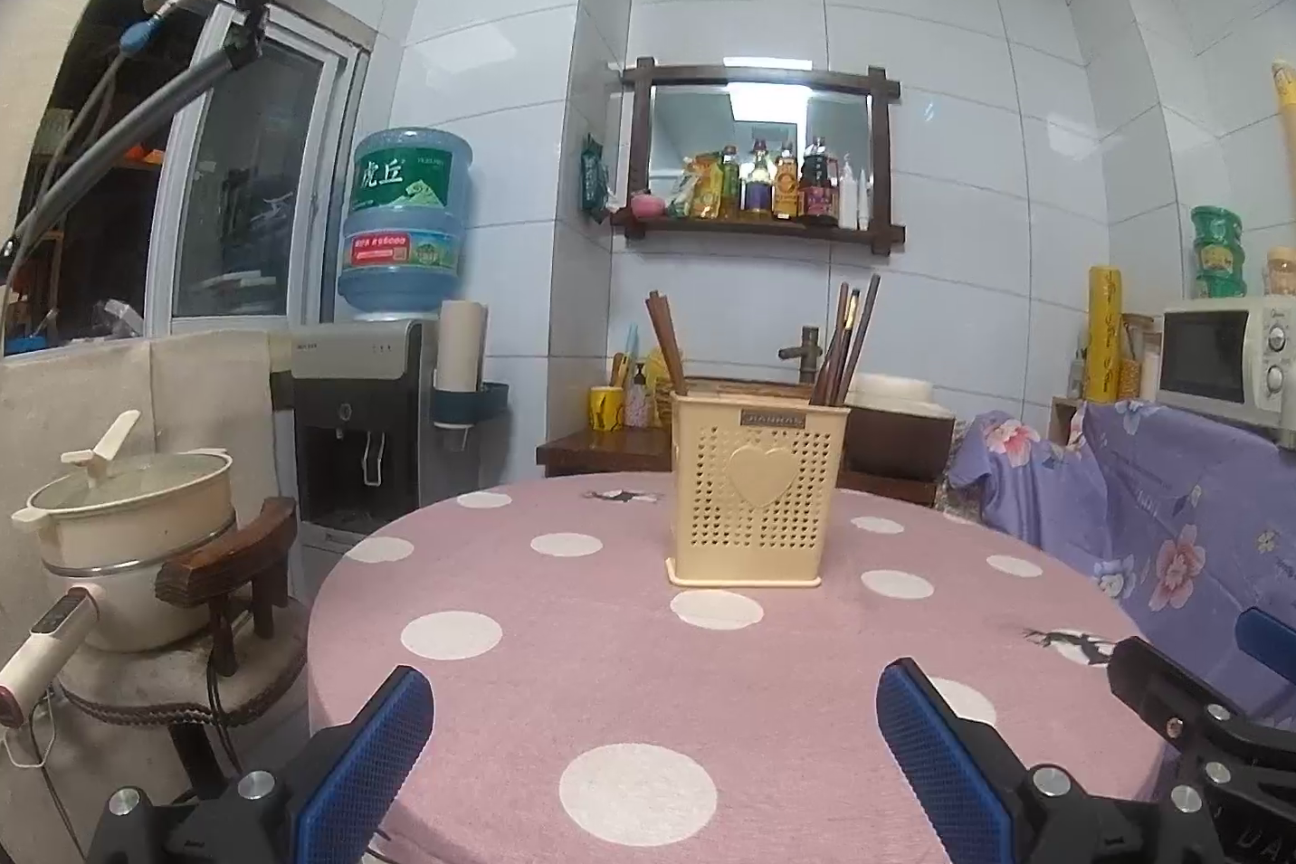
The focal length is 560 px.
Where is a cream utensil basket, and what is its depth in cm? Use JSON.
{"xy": [756, 462], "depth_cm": 43.2}
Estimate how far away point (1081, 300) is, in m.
1.161
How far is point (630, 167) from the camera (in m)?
1.324
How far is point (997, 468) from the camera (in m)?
0.894
